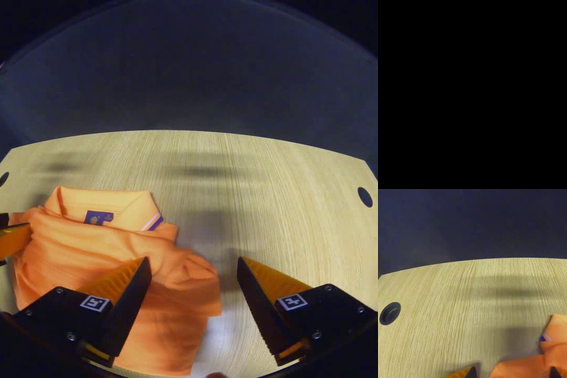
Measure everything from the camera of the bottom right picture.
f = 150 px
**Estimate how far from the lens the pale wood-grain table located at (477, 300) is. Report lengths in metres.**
About 0.264m.

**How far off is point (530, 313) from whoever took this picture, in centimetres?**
About 21.6cm.

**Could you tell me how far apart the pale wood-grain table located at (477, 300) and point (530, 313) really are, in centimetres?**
About 10.1cm.

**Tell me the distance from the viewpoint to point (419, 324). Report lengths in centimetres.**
About 25.5cm.

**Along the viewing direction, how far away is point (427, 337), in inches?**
About 9.0in.

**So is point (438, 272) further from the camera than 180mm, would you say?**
Yes.

